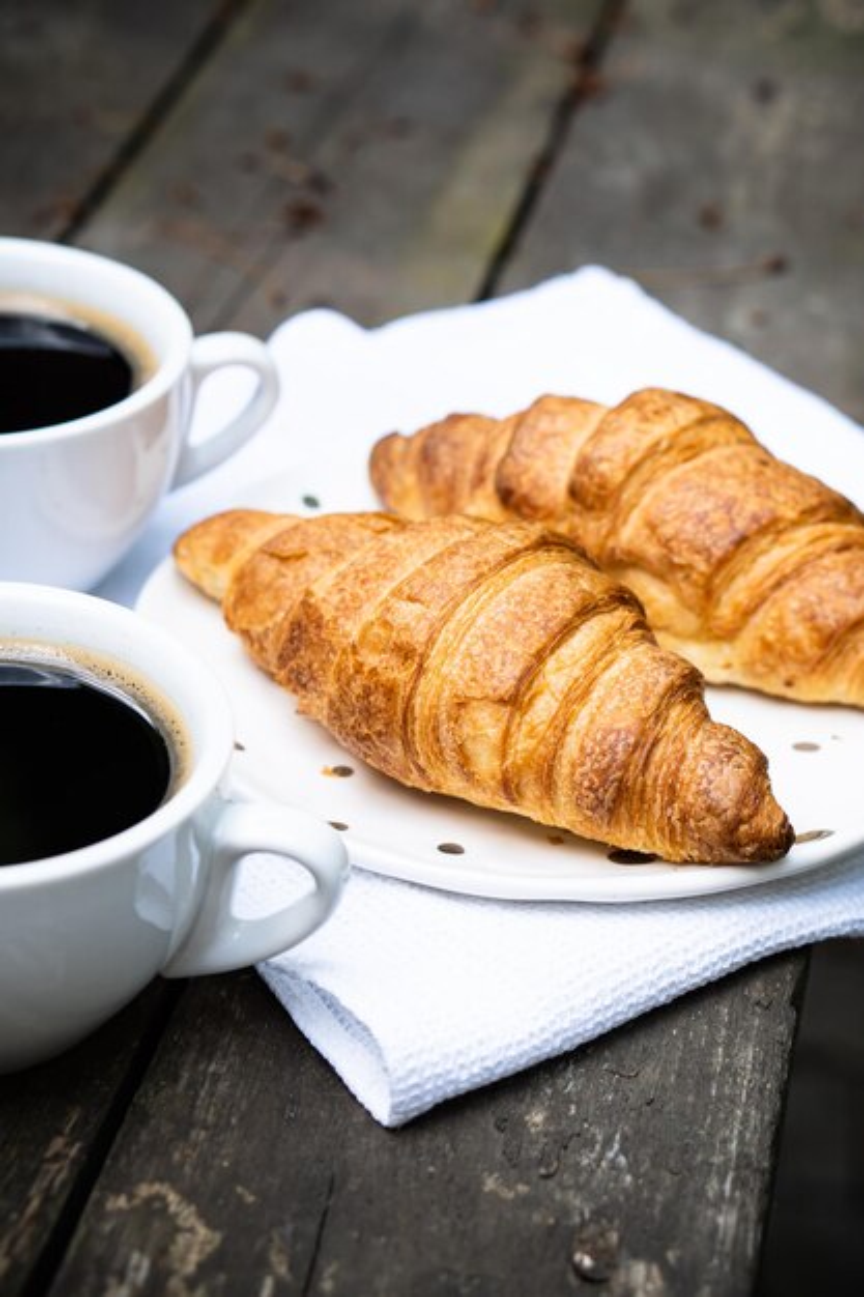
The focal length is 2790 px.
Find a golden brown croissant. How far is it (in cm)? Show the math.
Pixel: (490, 676)
Edge pixels: (191, 531), (788, 825)
Span in the image = √((788 - 191)² + (825 - 531)²) = 665 px
True span ≈ 14.8 cm
Depth = focal length × true span / span in the image = 2790 × 14.8 / 665 = 62.1 cm
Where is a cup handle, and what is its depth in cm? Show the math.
Pixel: (268, 929)
Edge pixels: (191, 976), (311, 817)
Span in the image = √((311 - 191)² + (976 - 817)²) = 199 px
True span ≈ 4.0 cm
Depth = focal length × true span / span in the image = 2790 × 4.0 / 199 = 56.1 cm
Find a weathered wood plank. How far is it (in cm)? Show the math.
Pixel: (456, 1171)
Edge pixels: (96, 1190), (767, 1140)
Span in the image = √((767 - 96)² + (1190 - 1140)²) = 673 px
True span ≈ 13.3 cm
Depth = focal length × true span / span in the image = 2790 × 13.3 / 673 = 55.1 cm
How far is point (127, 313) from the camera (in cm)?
70.9
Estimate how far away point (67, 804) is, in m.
0.542
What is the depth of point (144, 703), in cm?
57.4
